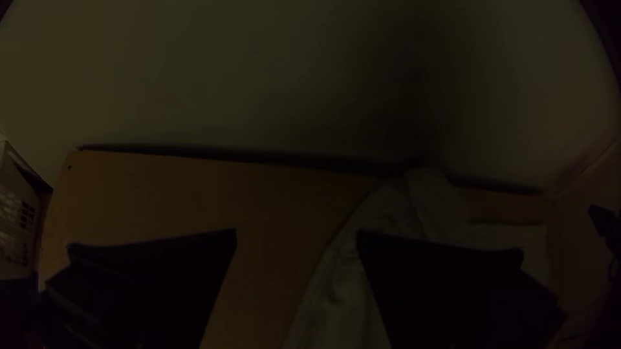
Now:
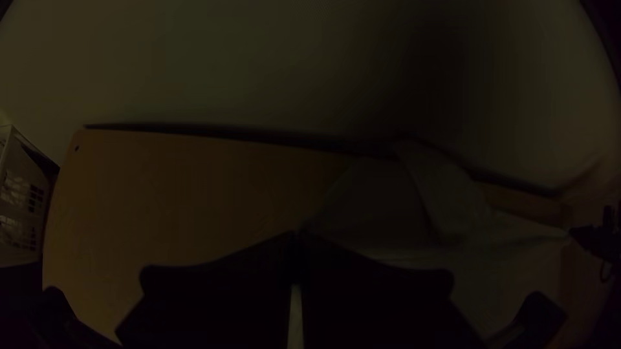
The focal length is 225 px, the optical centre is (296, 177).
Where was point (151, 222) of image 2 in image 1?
[137, 230]
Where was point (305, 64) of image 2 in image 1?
[259, 92]
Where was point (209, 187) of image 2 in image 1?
[186, 200]
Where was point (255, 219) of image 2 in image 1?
[224, 225]
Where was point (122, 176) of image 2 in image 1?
[112, 191]
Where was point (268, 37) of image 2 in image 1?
[227, 71]
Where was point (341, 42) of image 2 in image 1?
[286, 72]
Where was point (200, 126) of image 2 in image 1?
[178, 147]
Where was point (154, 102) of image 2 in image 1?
[139, 126]
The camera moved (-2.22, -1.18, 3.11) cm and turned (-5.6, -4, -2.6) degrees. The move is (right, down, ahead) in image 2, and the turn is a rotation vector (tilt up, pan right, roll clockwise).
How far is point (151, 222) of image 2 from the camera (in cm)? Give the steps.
In image 1: (137, 230)
Lens distortion: too large to triangulate
Depth by eye ≈ 17.3 cm
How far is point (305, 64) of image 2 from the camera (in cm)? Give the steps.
In image 1: (259, 92)
Lens distortion: too large to triangulate
Depth by eye ≈ 14.9 cm
